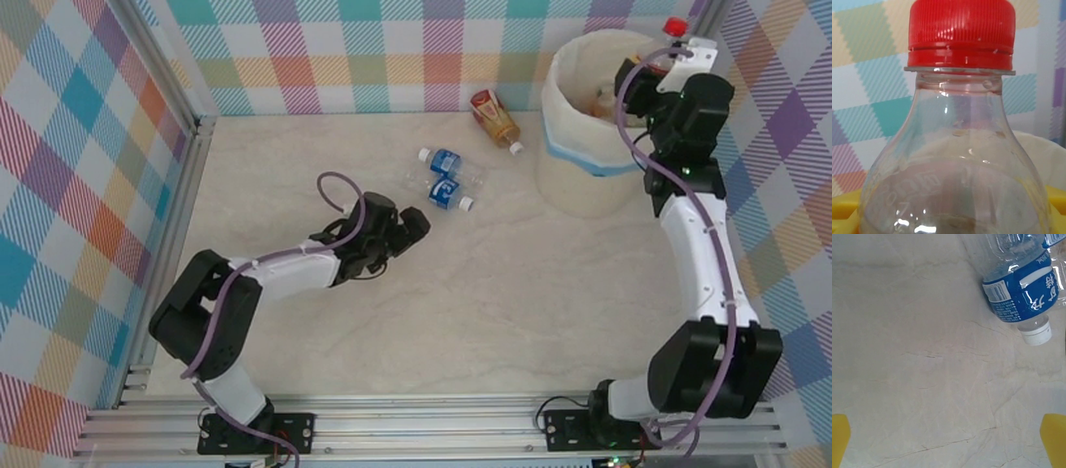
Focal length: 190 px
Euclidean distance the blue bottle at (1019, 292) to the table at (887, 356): 0.121 m
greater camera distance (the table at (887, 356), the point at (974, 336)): The point at (974, 336)
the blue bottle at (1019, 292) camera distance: 0.166 m
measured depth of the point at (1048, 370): 0.311 m
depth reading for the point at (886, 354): 0.137 m
